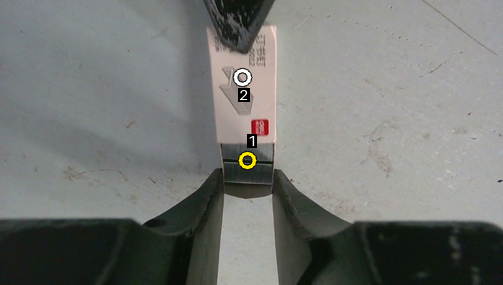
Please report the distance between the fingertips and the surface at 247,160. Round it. 2 cm
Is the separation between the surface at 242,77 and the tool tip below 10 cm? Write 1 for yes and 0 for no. 1
